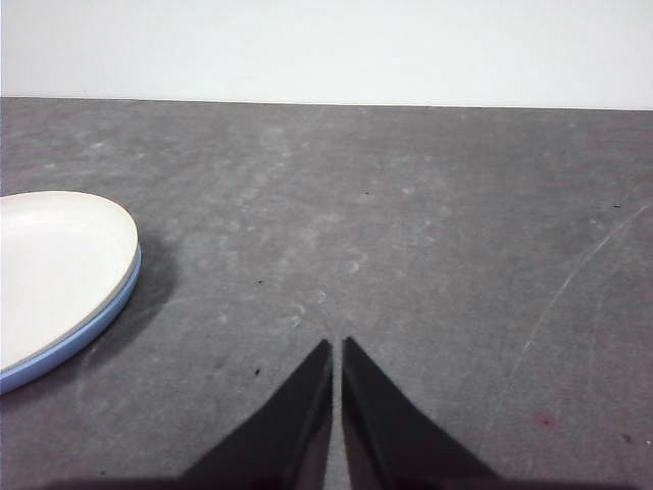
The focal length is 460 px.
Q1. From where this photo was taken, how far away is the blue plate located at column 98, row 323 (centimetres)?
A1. 27.6 centimeters

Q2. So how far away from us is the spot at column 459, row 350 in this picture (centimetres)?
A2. 28.2 centimeters

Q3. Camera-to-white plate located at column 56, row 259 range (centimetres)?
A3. 36.0 centimeters

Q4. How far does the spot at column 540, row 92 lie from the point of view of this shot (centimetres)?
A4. 65.1 centimeters

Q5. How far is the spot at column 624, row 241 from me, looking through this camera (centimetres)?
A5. 37.4 centimeters

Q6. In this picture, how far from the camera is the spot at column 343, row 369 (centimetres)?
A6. 11.0 centimeters

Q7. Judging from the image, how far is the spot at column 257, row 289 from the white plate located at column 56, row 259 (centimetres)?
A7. 16.3 centimeters

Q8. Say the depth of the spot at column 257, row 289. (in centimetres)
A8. 33.8 centimeters

